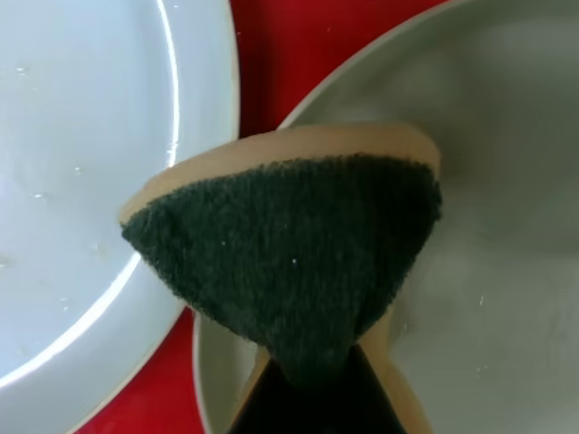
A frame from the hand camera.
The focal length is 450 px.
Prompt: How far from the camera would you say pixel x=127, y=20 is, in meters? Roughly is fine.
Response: 0.11 meters

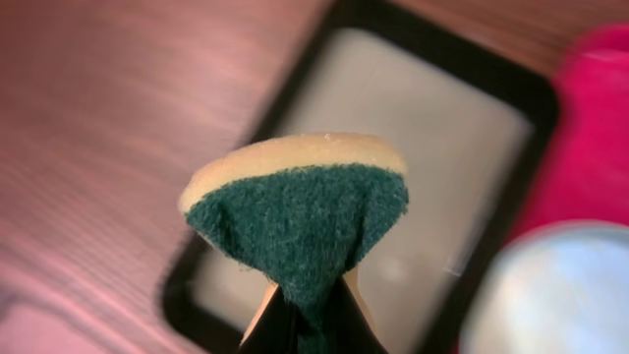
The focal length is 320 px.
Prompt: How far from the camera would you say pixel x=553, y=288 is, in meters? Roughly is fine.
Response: 0.24 meters

